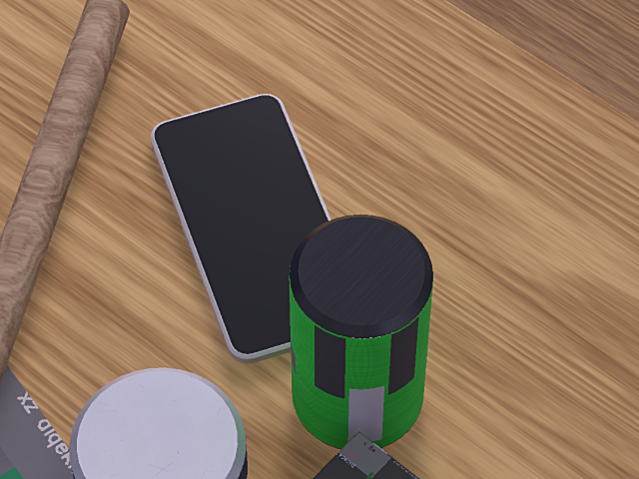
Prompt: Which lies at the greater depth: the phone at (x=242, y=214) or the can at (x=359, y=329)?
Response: phone

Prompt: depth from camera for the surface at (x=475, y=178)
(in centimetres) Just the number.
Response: 119.8

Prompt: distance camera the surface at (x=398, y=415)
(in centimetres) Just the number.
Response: 108.8

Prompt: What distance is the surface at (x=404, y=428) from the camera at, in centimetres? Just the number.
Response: 110.6

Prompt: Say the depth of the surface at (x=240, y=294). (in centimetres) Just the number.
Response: 115.0

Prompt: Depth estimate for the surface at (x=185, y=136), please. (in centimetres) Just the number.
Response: 120.3

